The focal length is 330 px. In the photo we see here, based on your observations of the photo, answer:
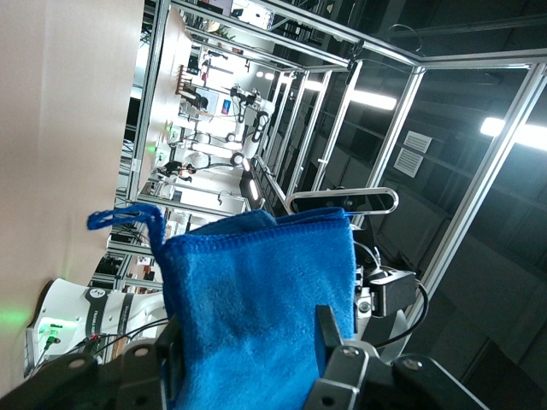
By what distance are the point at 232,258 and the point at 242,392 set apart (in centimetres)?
5.6

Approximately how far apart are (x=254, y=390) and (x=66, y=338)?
0.908 meters

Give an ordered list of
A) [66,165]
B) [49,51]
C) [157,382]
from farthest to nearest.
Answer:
[66,165] > [49,51] > [157,382]

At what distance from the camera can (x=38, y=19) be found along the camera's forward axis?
0.555 metres

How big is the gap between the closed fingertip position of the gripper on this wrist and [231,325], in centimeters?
3.3

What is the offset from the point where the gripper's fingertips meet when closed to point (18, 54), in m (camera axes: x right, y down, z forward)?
(-0.394, -0.305, 0.352)

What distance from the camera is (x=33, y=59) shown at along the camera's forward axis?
56.5 cm

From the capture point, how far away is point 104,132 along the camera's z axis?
3.593 ft

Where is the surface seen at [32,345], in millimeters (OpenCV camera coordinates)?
(-592, 334, 800)

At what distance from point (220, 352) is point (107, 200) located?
137.7 cm

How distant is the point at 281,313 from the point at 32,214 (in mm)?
734

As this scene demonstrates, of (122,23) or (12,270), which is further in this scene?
(122,23)

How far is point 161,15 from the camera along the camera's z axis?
6.012ft

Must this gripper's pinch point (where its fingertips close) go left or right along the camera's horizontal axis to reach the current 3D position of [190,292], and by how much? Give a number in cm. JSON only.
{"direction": "left", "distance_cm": 2.3}

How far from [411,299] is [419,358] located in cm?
22.1

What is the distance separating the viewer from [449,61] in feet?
4.075

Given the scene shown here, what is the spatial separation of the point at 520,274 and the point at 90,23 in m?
2.740

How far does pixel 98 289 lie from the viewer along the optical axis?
89.8cm

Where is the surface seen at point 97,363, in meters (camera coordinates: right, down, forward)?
(-0.059, 0.051, 0.107)

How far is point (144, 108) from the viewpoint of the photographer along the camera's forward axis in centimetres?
207.8

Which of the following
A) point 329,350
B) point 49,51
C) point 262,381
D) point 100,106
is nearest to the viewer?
point 329,350

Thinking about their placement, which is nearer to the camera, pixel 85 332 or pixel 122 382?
pixel 122 382

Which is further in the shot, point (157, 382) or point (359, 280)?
point (359, 280)

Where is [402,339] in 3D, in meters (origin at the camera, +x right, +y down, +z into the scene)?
(0.166, 0.171, 0.431)

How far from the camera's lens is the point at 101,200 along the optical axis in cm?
122.4

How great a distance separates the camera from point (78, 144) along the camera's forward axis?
86.7cm

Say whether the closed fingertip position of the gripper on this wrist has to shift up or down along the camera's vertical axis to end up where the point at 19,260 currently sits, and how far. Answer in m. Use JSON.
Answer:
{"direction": "down", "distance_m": 0.043}
